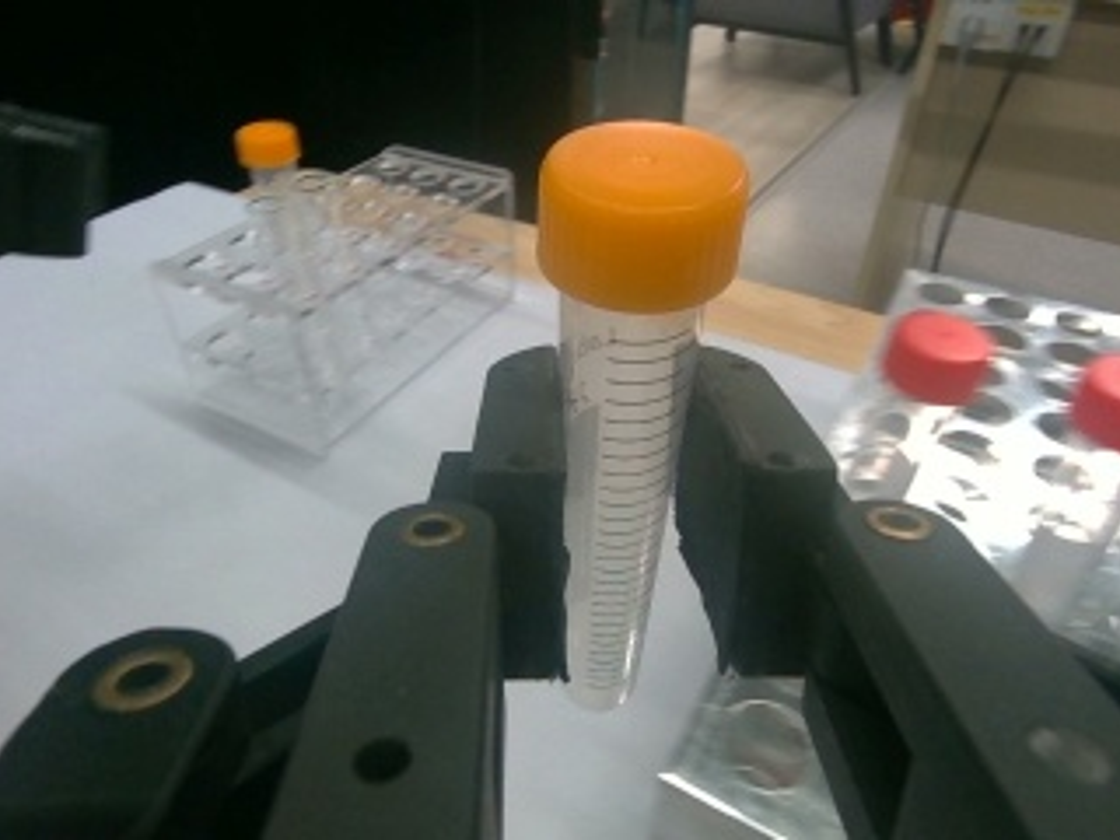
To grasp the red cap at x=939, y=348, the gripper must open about 1.9cm.
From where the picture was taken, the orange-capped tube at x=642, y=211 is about 6.3cm away.
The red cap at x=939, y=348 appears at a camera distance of 15.5cm.
